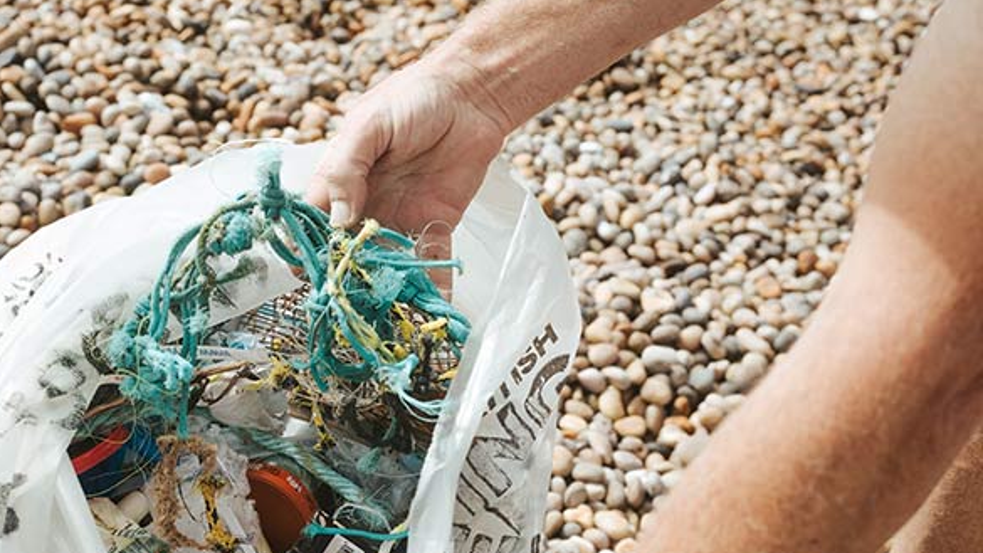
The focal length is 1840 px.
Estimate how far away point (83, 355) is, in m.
1.07
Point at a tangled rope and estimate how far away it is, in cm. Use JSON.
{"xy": [333, 305], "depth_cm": 106.2}
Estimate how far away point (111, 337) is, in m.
1.07
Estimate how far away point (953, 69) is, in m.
0.87
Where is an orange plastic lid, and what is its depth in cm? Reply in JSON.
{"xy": [281, 505], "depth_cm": 113.8}
